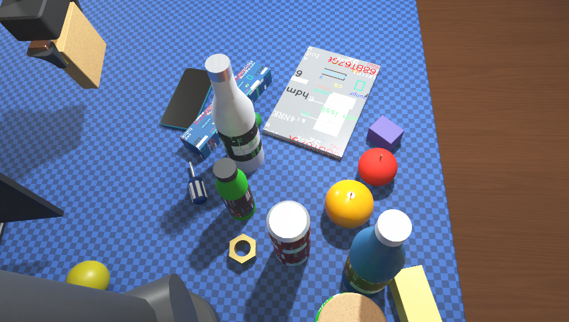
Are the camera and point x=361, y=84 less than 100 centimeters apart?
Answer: yes
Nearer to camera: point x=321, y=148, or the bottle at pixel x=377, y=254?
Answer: the bottle at pixel x=377, y=254
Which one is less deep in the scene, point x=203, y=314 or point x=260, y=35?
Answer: point x=203, y=314
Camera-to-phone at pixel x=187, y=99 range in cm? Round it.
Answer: 70 centimeters
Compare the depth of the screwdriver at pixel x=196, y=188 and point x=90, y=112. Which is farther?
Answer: point x=90, y=112
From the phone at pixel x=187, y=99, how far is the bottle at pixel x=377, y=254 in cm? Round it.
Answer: 48 centimeters
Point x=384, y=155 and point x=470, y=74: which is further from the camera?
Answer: point x=470, y=74
